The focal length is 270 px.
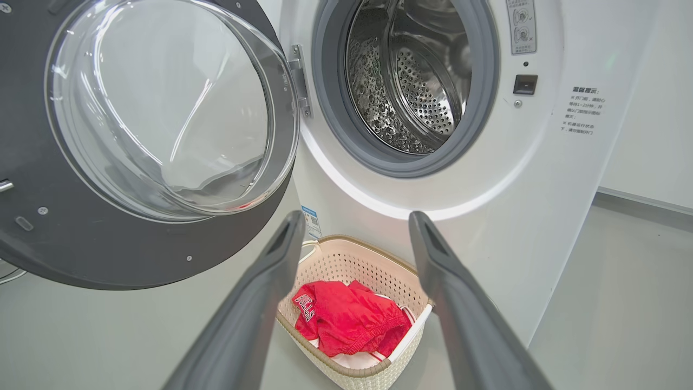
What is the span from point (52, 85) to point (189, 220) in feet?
0.618

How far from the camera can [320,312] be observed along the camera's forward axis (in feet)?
1.709

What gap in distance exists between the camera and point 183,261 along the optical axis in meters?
0.367

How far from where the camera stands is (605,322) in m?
0.508

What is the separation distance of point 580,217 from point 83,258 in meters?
0.554

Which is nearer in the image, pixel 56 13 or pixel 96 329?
pixel 56 13

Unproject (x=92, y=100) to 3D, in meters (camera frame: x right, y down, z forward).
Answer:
(-0.243, -0.111, 0.247)

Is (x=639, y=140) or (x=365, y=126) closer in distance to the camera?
(x=365, y=126)

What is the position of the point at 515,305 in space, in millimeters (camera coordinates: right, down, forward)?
(279, 146, 426)

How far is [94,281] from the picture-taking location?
0.284 meters

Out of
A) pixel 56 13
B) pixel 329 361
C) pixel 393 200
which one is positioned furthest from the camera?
pixel 393 200

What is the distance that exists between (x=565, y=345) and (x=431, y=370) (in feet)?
0.856

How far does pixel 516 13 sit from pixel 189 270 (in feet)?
1.668

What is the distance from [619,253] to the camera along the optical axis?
65.0 centimetres

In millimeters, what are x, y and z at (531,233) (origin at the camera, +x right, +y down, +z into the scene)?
(251, 23, 350)

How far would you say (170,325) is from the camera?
2.077ft

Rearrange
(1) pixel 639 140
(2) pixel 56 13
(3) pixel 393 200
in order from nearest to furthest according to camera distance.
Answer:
(2) pixel 56 13 → (3) pixel 393 200 → (1) pixel 639 140

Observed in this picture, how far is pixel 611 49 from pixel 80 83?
0.489 m

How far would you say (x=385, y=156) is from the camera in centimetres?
49.3

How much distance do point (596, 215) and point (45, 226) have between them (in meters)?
1.183

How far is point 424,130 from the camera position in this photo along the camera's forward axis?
0.427 metres

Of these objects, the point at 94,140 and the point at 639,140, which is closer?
the point at 94,140

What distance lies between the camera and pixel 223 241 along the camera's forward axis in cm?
41.4
